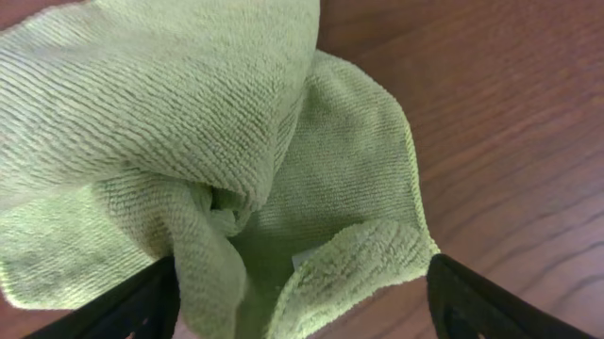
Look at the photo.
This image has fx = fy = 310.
Operator: Find: distance between gripper tips and the loosely green microfibre cloth located at (206,146). Report lengths in cm. Return JSON.
Robot: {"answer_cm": 5.0}
